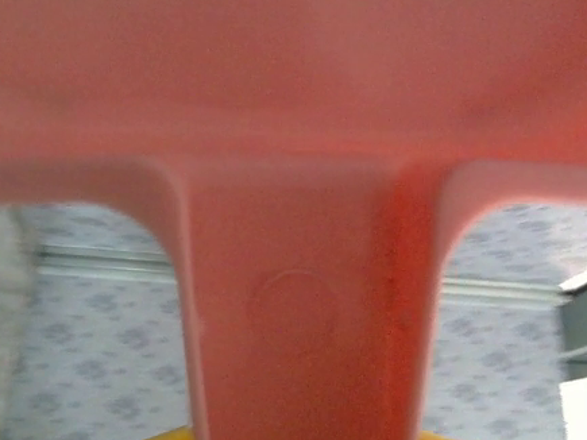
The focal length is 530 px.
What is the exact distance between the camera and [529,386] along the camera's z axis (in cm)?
92.2

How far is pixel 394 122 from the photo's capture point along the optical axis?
0.270 ft

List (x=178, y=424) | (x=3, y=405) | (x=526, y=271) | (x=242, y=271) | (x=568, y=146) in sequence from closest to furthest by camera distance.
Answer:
(x=242, y=271) → (x=568, y=146) → (x=3, y=405) → (x=178, y=424) → (x=526, y=271)

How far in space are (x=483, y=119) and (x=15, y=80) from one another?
72 millimetres

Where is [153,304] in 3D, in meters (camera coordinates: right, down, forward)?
(-0.248, 0.149, 0.925)

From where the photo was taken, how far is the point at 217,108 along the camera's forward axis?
0.083 meters

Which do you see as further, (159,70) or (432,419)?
(432,419)

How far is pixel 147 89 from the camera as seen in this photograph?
0.083 metres

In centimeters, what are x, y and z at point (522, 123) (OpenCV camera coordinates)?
(3.5, -1.4, 8.1)

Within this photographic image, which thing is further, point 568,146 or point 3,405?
point 3,405

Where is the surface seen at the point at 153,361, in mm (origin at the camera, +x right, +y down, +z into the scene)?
(-238, 239, 884)

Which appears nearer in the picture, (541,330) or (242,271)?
(242,271)

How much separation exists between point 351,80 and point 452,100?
0.016 metres

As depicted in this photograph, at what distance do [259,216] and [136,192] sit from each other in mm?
12

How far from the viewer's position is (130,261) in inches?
36.81

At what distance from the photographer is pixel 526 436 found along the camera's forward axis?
2.906 feet

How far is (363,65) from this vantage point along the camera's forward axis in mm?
85

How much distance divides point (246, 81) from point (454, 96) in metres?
0.033

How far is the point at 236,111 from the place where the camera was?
83 millimetres

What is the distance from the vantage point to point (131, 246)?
912 millimetres

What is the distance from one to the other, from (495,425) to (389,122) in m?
0.948

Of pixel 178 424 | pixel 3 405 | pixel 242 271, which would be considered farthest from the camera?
pixel 178 424

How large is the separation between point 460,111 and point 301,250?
0.044 meters
